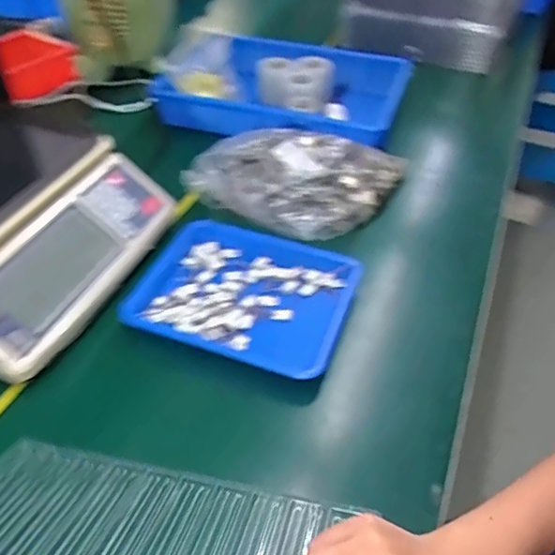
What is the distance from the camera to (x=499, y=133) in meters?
1.134

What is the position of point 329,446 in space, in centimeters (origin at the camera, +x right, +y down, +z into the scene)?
(4.8, 15.6, 48.8)

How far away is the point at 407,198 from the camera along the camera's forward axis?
729 millimetres

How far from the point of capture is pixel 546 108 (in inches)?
75.29

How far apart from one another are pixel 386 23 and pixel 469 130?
0.290 metres

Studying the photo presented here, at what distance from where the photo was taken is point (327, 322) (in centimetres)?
54.0

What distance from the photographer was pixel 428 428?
0.496 m

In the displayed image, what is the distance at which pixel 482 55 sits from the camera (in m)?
1.018

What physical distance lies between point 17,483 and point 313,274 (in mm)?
349

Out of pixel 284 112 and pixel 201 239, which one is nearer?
pixel 201 239

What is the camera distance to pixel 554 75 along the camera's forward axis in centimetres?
156.4

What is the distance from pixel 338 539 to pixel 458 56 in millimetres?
998

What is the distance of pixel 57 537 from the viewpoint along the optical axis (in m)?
0.387

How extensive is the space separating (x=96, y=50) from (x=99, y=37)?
0.078 ft

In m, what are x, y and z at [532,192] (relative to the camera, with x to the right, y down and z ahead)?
(0.910, -0.302, 1.882)

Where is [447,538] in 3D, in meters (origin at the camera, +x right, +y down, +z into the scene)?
(0.111, 0.170, 0.343)

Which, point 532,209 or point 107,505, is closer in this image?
point 107,505

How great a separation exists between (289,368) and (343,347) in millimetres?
90

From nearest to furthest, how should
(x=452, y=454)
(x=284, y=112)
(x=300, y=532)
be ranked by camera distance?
(x=300, y=532) → (x=452, y=454) → (x=284, y=112)

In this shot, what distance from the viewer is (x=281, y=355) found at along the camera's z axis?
510mm

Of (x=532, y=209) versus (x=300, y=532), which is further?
(x=532, y=209)

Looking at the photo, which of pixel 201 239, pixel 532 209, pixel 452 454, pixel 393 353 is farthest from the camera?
pixel 532 209

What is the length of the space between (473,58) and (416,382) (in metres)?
0.772
